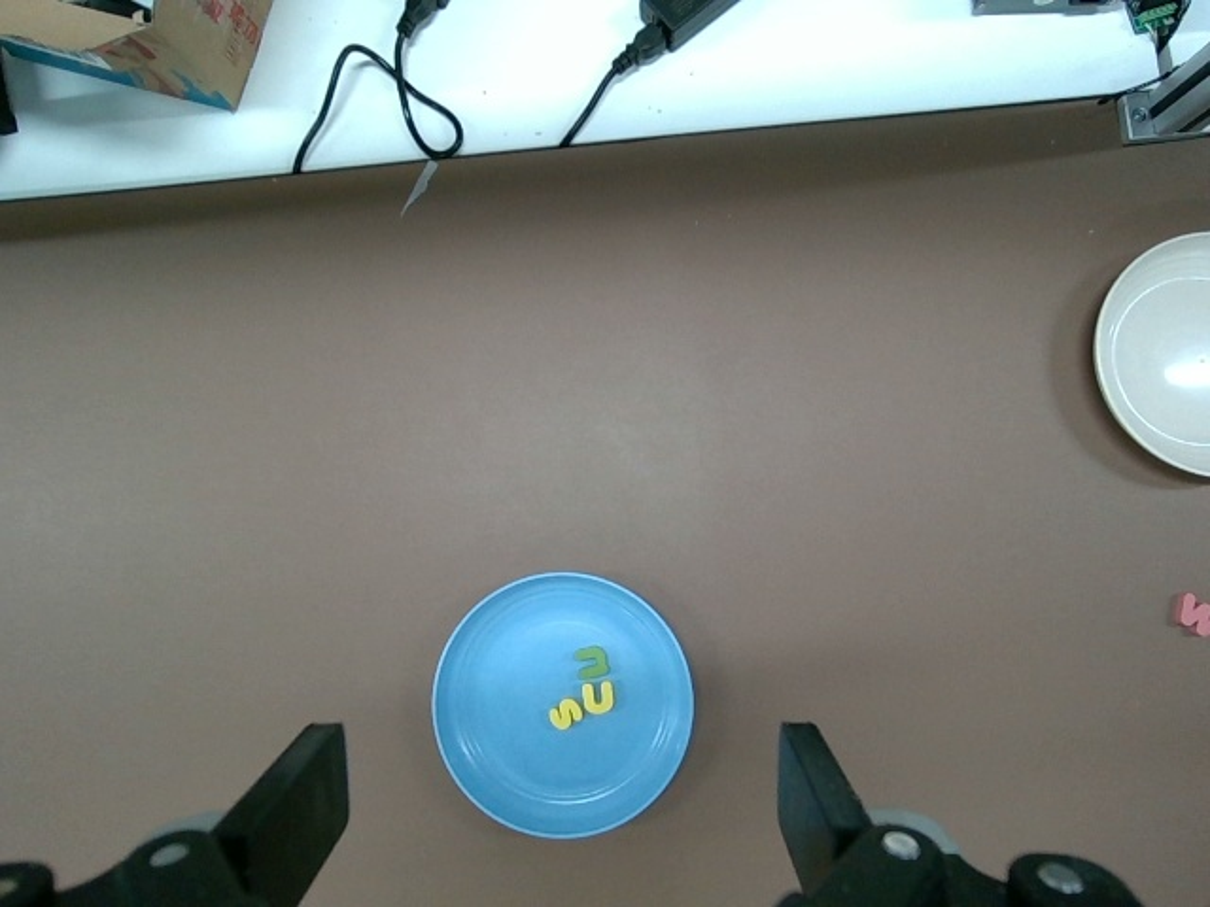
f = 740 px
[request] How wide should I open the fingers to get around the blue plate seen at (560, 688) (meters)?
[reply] 0.198
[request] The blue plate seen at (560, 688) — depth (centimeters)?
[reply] 57.3
